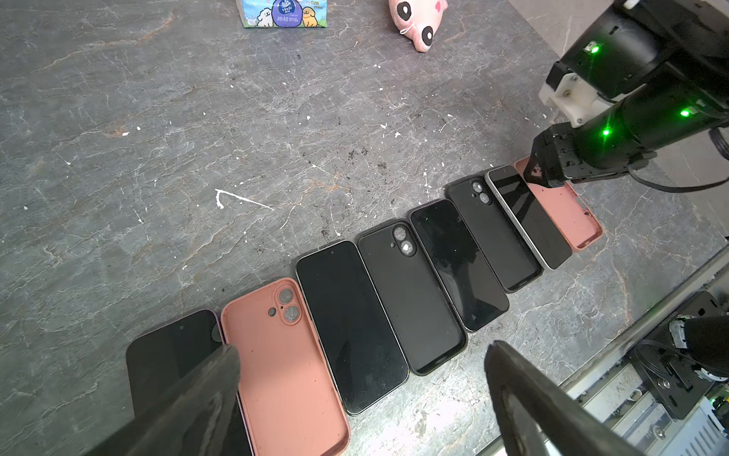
Say how far the spot at pixel (206, 284) is from the spot at pixel (168, 274). (Unit: millimetres)
Answer: Close to 37 mm.
Where along the depth axis is the spot at pixel (177, 26), counting from the camera, in millimetres?
Answer: Roughly 388 mm.
i need the depth for the spot at pixel (207, 72)
(Unit: millimetres)
Answer: 364 mm or so.
Tell me the distance between the camera and the spot at pixel (206, 284). (Unit: millimetres)
Answer: It's roughly 254 mm from the lens.
The spot at pixel (610, 46) vs the spot at pixel (168, 274): is the first one nearer the camera?
Answer: yes
In this picture, how far from the camera is the spot at pixel (308, 169), in millimetres?
Answer: It's about 332 mm away.
At what distance from the camera does the spot at pixel (88, 144) appear, in millimetres?
Answer: Approximately 287 mm.
What is the Euclidean distance between the spot at pixel (207, 72) and the spot at pixel (177, 26), in millimetres?
Answer: Straight line: 103 mm.
